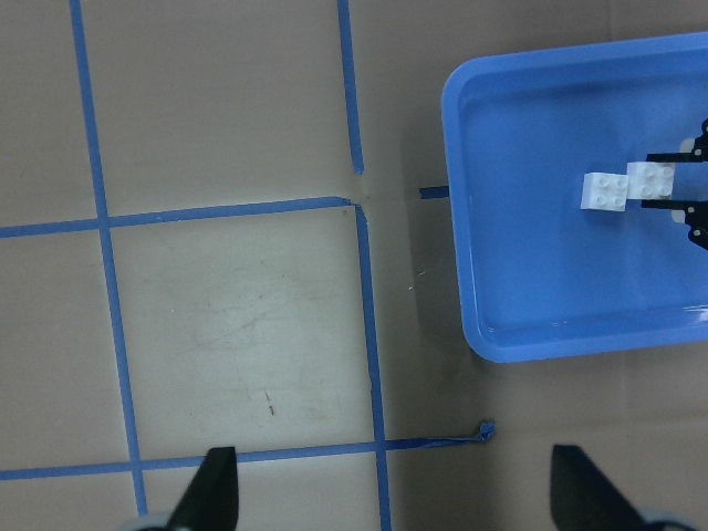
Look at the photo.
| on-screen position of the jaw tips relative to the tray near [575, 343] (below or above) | below |
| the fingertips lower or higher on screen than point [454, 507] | higher |
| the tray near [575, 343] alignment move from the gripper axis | 178 millimetres to the right, 42 millimetres down |
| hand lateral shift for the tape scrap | 108 millimetres to the right |
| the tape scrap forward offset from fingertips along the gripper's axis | 323 millimetres |
